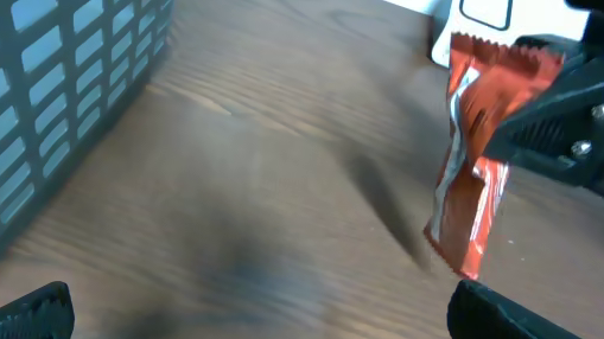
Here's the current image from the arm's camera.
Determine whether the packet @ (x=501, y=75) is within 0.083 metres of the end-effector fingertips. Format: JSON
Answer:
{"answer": false}
